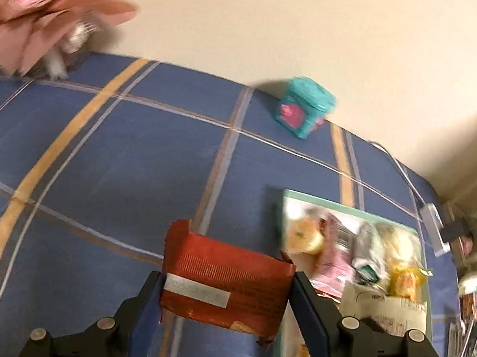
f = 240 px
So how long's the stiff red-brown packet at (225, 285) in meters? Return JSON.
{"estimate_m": 0.061}

